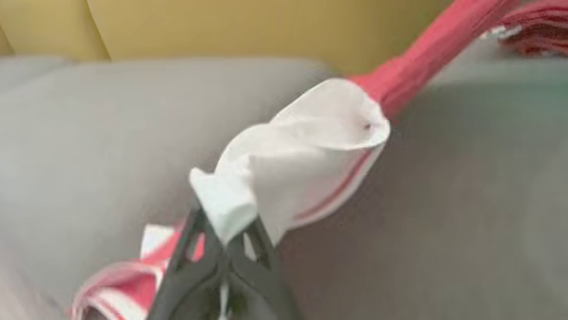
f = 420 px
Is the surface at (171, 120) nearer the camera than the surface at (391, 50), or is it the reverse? the surface at (171, 120)
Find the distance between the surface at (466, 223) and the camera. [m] 0.279 m
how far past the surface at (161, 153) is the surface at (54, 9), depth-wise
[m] 1.001 m
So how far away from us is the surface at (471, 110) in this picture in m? 0.408 m
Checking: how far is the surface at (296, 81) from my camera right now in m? 0.714 m
